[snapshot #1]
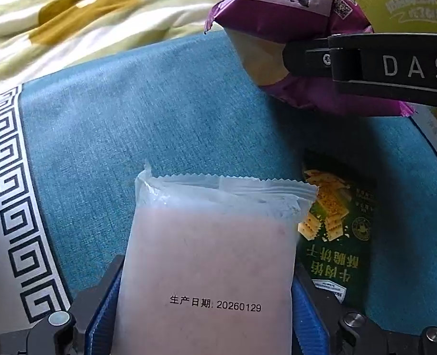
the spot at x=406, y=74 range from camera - 3 inches
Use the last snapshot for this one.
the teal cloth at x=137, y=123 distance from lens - 7 inches
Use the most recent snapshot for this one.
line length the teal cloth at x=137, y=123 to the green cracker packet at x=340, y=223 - 5 inches
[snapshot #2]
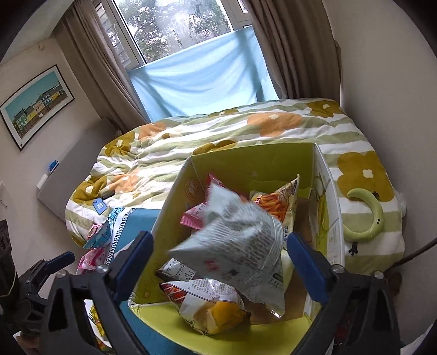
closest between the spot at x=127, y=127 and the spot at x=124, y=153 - The spot at x=124, y=153
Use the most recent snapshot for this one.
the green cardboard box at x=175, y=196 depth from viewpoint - 10 inches
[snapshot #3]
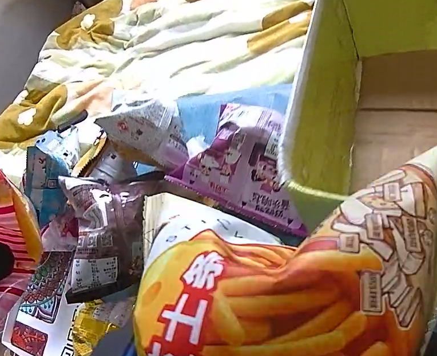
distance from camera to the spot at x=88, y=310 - 12 inches
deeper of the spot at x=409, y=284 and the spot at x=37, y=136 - The spot at x=37, y=136
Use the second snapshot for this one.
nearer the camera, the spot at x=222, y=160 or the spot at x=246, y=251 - The spot at x=246, y=251
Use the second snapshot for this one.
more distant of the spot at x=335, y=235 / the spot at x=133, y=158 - The spot at x=133, y=158
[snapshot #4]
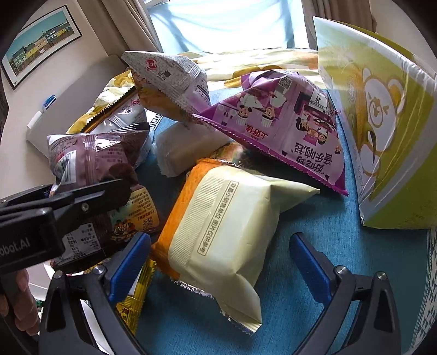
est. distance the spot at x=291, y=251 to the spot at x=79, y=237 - 5 inches
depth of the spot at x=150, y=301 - 5 inches
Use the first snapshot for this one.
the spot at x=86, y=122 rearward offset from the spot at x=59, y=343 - 5 inches
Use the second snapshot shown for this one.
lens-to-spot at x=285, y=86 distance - 41 inches
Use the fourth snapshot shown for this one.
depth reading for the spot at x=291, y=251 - 4 inches
